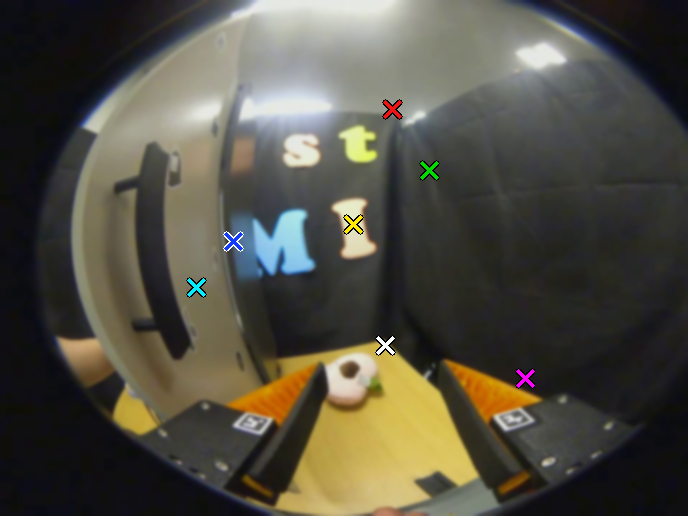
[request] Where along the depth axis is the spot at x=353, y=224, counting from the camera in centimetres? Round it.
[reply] 99
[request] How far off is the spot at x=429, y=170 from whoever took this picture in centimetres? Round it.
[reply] 88
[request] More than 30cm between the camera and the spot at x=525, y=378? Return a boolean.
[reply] true
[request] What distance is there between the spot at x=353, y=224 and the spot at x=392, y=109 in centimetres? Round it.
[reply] 91
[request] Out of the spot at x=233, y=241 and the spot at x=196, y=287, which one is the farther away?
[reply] spot at x=233, y=241
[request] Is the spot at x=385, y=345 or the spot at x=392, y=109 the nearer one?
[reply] spot at x=385, y=345
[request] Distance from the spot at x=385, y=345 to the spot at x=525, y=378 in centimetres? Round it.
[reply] 56
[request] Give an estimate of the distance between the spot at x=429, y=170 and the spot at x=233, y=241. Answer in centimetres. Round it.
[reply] 86
